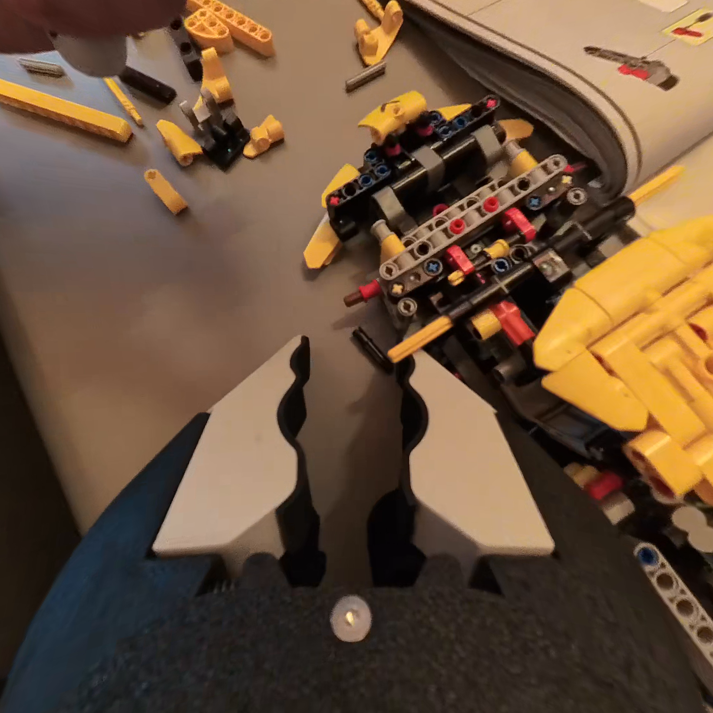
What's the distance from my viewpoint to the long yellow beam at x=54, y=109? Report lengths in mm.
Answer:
186mm
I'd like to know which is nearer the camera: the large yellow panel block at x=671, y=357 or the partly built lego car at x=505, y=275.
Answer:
the large yellow panel block
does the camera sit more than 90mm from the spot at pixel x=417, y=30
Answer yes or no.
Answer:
yes
